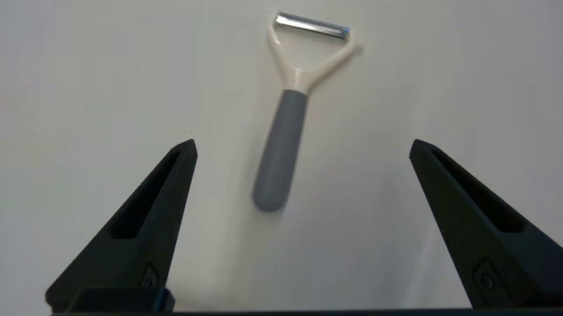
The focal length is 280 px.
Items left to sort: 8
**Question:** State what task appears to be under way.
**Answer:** The gripper seems to be positioned to pick up the peeler.

**Question:** What's the distance to the peeler at pixel (x=285, y=132) from the camera position?
**Answer:** Estimated at 19.0 cm.

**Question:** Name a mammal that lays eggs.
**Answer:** The platypus is a mammal that lays eggs.

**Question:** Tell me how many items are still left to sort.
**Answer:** 8 items

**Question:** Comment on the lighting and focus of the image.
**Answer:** Dim, soft lighting; slightly blurry

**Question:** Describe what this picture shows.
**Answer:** A Y-shaped peeler with a grey handle and a white head lies on a plain pale surface, between two black gripper fingers.

